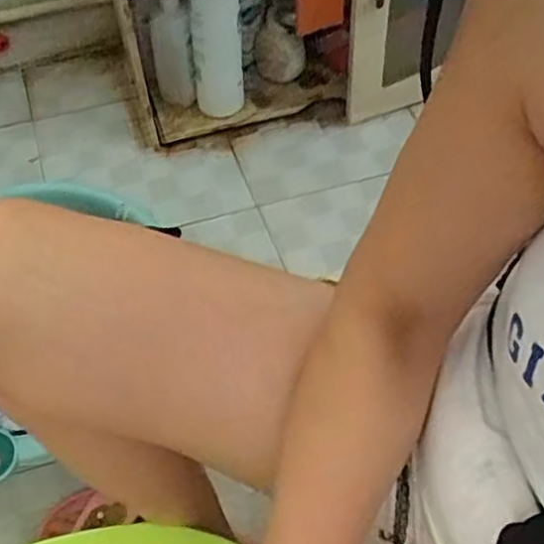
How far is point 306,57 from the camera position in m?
1.052

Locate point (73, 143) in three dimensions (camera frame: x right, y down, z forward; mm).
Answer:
(-307, -199, 1058)

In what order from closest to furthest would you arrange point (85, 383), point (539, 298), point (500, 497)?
point (539, 298) → point (500, 497) → point (85, 383)

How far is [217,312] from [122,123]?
73.4 centimetres

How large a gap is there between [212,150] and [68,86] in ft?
0.868

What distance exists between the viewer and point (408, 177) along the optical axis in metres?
0.360

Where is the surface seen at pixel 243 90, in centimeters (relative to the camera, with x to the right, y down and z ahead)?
(-4.3, -27.1, 104.1)

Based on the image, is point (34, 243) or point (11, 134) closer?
point (34, 243)

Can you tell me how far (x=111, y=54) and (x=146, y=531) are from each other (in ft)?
2.664

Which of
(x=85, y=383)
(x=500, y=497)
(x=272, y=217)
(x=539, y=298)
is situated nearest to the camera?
(x=539, y=298)

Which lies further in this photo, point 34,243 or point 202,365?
point 202,365

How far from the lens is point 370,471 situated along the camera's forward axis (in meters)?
0.411

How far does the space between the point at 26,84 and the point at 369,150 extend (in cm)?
54.5

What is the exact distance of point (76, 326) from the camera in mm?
415

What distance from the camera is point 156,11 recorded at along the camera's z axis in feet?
3.030

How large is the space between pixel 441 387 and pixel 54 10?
90.2cm

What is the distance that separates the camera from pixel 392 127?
1.079 metres

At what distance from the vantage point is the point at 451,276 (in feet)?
1.190

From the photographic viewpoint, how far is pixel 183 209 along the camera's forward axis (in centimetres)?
99.5

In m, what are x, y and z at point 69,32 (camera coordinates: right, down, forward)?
(-0.334, -0.397, 1.129)

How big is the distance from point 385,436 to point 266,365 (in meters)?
0.088

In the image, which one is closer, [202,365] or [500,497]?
[500,497]

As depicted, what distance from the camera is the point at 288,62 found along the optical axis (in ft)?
3.512
